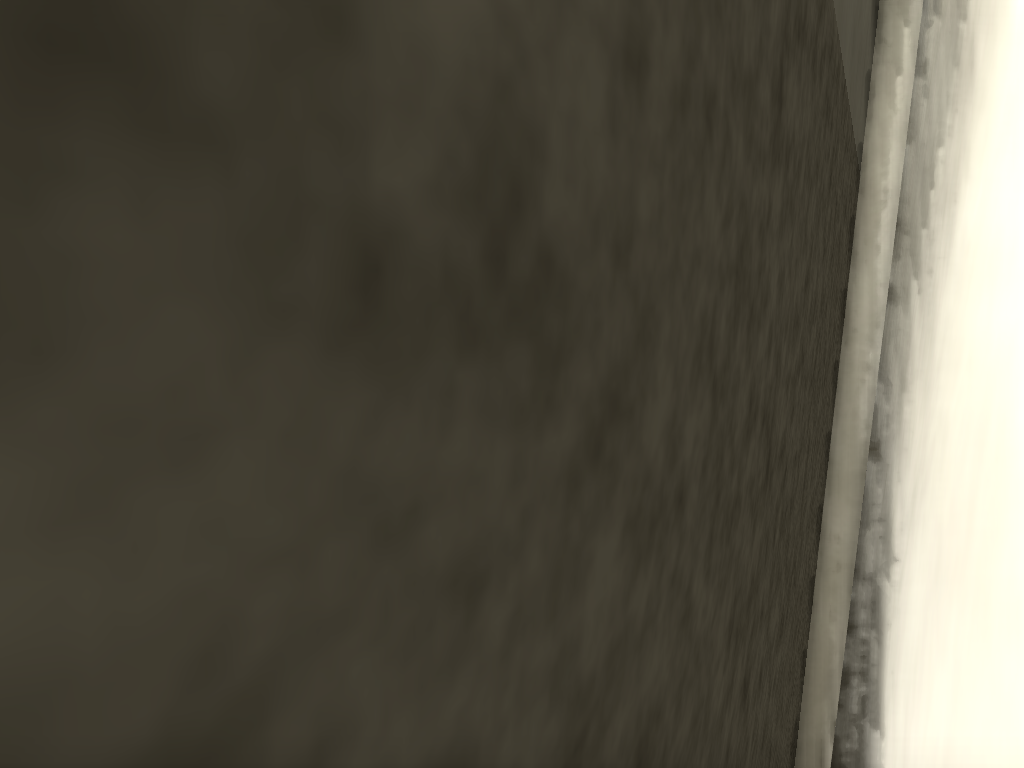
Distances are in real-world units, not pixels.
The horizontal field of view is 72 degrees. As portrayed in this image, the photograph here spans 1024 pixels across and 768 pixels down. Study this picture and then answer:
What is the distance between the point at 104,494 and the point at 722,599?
0.450m

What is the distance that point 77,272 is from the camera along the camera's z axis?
0.067 metres

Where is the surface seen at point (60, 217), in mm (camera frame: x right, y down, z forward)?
(-42, -15, 65)

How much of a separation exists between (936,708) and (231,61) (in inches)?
10.15

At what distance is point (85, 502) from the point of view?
70mm

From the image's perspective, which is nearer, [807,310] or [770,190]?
[770,190]

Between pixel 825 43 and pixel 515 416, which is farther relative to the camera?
pixel 825 43

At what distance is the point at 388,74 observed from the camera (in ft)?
0.345

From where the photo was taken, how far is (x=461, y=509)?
13.9 centimetres

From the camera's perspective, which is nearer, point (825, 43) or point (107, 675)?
point (107, 675)

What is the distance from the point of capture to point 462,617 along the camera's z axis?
0.144m

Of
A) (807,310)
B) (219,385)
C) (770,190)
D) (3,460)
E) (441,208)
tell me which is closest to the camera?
(3,460)

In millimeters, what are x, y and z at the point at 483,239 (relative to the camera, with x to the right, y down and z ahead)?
(-5, -28, 135)

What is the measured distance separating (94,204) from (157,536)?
0.117 feet

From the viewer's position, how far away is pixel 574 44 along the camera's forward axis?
6.43 inches

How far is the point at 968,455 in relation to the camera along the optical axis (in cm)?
21.7

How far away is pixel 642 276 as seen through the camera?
230 millimetres

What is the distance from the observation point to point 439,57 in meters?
0.116

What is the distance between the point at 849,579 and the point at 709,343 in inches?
78.79

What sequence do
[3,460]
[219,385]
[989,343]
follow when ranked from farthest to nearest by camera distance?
[989,343]
[219,385]
[3,460]

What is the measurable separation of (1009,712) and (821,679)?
2.297 m

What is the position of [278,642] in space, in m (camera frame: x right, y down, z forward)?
(-0.032, 0.036, 0.097)
